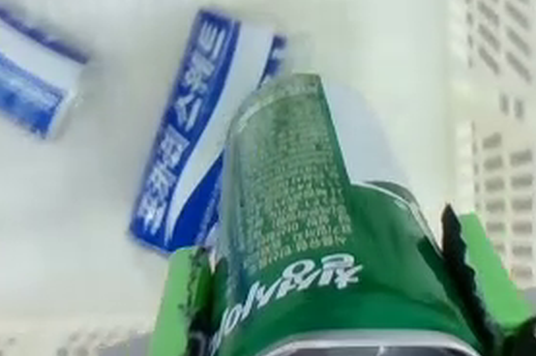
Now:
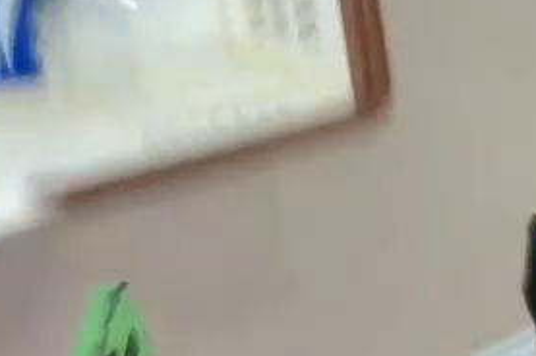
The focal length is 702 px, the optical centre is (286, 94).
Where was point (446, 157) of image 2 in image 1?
out of view
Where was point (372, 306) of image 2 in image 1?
out of view
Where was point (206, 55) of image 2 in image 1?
hidden
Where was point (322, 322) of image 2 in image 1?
out of view
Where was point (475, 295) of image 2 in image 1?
out of view
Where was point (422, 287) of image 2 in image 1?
out of view
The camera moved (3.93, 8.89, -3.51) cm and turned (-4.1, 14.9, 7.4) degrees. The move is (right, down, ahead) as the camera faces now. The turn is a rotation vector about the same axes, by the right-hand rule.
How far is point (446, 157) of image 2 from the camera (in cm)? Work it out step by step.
In image 1: out of view, so can't triangulate
Depth by eye: about 57.0 cm
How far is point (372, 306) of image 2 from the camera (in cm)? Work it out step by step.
In image 1: out of view, so can't triangulate
Depth by eye: about 56.9 cm
